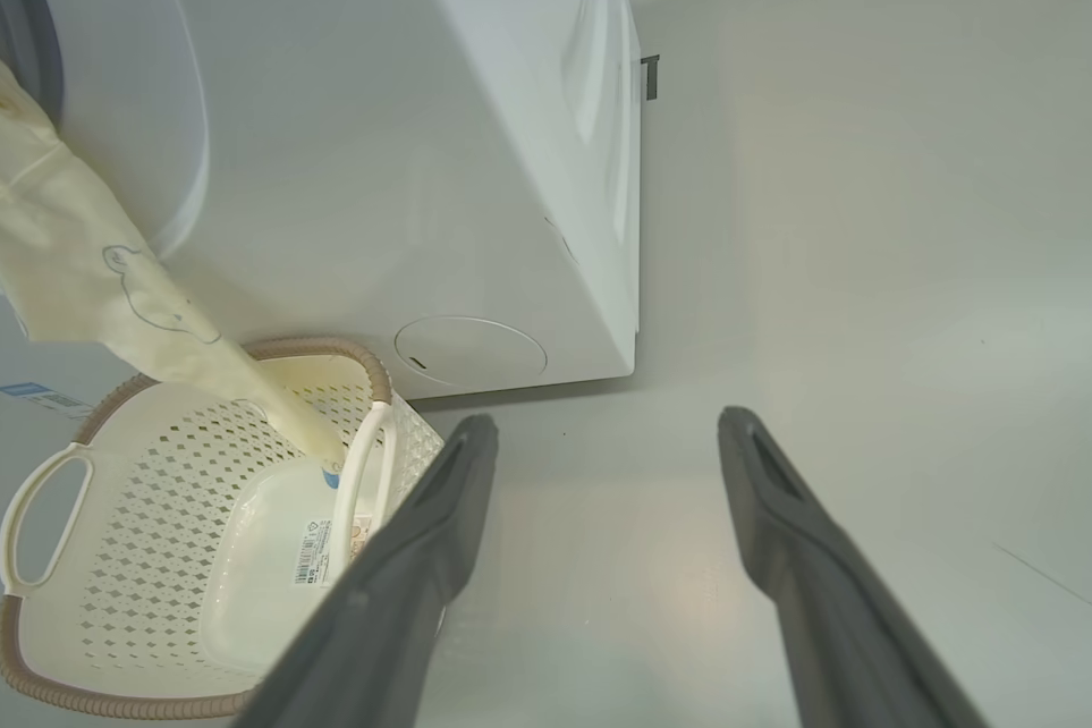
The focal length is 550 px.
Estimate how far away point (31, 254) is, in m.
0.268
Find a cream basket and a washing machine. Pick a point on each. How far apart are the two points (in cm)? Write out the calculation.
Cream basket: pixel (199, 559), depth: about 47.5 cm
Washing machine: pixel (350, 115), depth: about 22.2 cm
Difference in the image plane: about 37.4 cm
Depth difference = 47.5 - 22.2 = 25.3 cm
Total distance = sqrt(difference in the image plane^2 + depth difference^2) = sqrt(37.4^2 + 25.3^2) = 45.2 cm
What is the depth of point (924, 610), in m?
0.315
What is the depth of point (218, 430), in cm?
47.1
